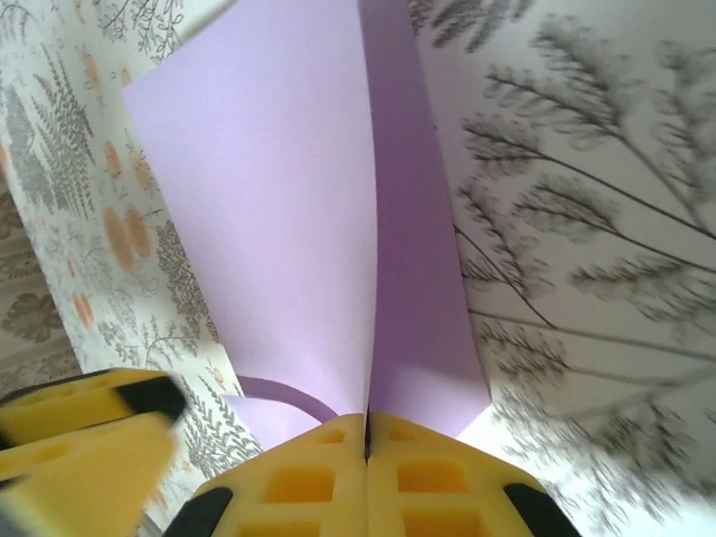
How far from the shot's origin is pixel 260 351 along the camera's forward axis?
6.86 inches

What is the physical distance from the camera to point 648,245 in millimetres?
68

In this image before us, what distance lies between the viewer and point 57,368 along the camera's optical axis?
58.4cm

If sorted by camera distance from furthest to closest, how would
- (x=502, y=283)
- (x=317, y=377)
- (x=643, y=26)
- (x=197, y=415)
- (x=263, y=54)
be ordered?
(x=197, y=415)
(x=317, y=377)
(x=263, y=54)
(x=502, y=283)
(x=643, y=26)

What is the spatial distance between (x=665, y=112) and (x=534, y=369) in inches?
2.05

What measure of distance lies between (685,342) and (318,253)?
0.285ft

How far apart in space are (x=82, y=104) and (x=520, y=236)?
0.254 metres

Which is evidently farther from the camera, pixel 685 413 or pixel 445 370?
pixel 445 370

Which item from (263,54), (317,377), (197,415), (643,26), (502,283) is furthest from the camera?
(197,415)

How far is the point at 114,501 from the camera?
117 mm

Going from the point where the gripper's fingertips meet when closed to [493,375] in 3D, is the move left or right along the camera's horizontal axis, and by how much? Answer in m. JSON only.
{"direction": "right", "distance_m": 0.028}

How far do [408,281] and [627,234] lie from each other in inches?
1.79

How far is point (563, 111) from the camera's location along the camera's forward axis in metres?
0.071

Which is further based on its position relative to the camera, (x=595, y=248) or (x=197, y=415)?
(x=197, y=415)

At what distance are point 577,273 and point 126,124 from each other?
20.4 cm

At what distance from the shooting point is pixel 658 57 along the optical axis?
0.060 metres

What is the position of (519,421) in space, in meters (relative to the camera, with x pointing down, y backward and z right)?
(0.034, -0.096, 0.035)

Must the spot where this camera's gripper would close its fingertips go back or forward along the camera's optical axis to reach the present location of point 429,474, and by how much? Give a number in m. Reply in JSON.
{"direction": "back", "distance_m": 0.022}

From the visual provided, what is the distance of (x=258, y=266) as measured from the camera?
0.153 metres

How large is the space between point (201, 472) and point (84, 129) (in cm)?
23.1

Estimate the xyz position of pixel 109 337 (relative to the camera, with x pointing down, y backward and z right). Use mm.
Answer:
(60, -375, -218)

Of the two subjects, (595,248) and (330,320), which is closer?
(595,248)

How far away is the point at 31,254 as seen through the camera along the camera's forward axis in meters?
0.574

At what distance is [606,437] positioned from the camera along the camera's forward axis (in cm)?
8.3

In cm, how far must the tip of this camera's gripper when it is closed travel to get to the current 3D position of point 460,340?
2.9

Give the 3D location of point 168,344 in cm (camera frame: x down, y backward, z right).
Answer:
(4.5, -25.9, -11.5)

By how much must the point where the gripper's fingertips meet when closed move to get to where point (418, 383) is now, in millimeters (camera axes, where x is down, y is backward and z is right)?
(-8, -13, 13)
